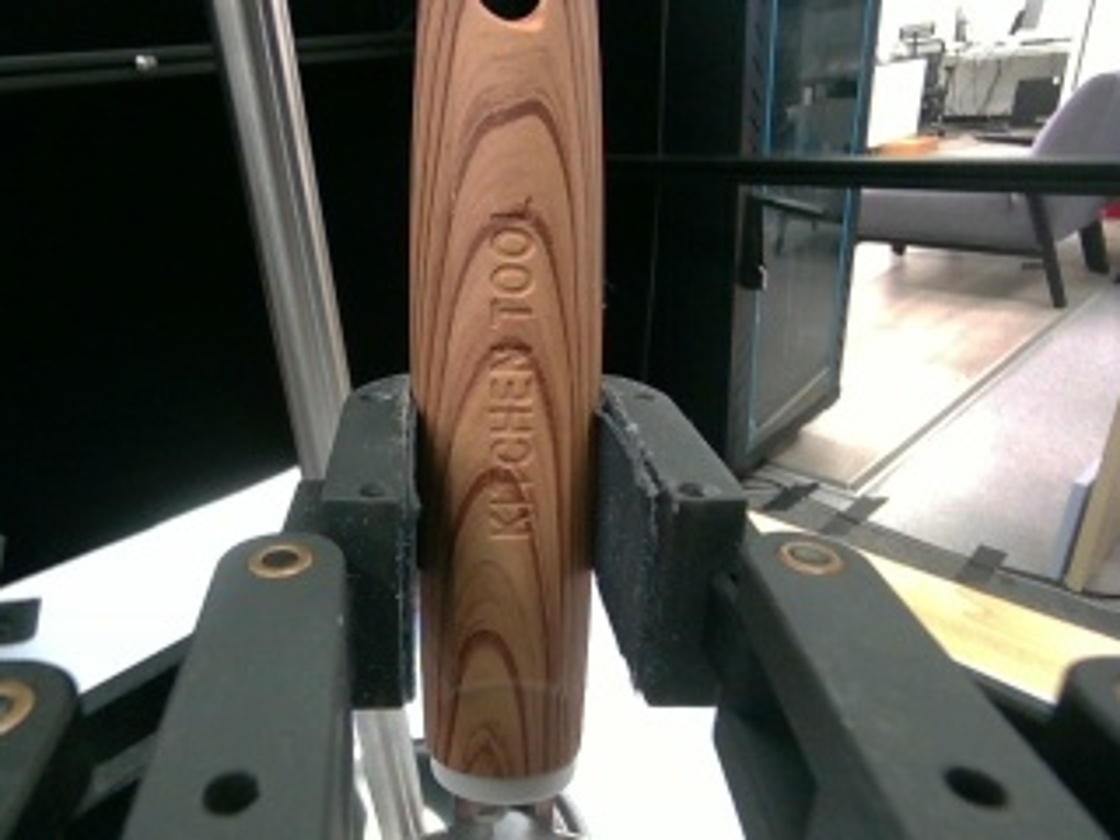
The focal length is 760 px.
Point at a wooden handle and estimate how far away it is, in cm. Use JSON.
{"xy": [505, 131], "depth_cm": 8.6}
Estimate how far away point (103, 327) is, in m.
1.16
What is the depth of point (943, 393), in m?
2.13
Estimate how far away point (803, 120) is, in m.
1.53
